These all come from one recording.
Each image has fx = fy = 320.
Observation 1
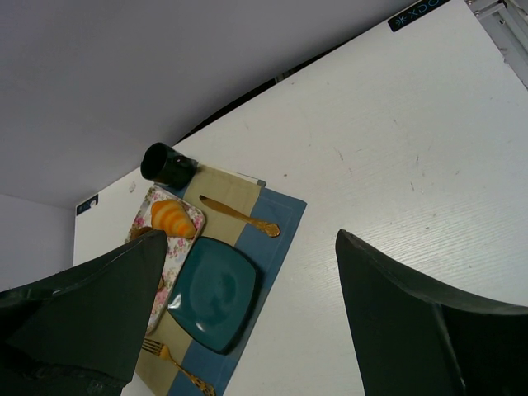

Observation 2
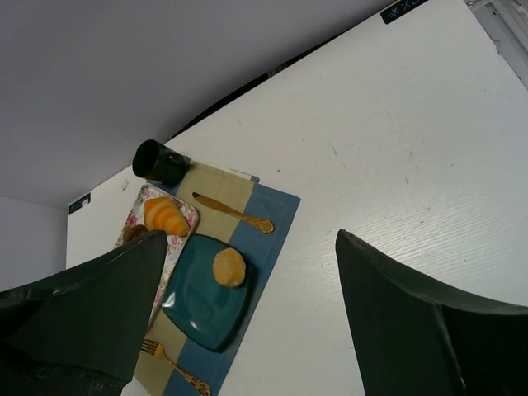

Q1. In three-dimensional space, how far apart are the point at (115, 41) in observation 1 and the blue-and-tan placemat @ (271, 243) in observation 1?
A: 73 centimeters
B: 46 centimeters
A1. B

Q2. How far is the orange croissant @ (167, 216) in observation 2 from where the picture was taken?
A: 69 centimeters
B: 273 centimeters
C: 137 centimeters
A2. A

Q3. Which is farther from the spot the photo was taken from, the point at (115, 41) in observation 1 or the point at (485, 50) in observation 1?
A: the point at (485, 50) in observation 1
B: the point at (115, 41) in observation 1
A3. B

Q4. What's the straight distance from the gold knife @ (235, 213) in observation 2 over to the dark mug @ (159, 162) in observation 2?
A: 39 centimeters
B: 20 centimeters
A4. B

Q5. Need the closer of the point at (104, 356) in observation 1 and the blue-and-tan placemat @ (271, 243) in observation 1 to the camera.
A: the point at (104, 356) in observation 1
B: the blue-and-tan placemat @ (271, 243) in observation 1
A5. A

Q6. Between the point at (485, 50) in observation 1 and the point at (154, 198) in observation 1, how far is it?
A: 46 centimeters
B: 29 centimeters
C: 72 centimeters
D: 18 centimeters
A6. C

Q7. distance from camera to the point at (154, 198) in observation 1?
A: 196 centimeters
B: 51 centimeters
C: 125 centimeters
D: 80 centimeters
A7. D

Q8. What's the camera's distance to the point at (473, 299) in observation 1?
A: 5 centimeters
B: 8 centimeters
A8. B

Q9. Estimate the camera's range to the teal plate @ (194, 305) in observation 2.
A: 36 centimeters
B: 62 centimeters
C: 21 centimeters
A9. B

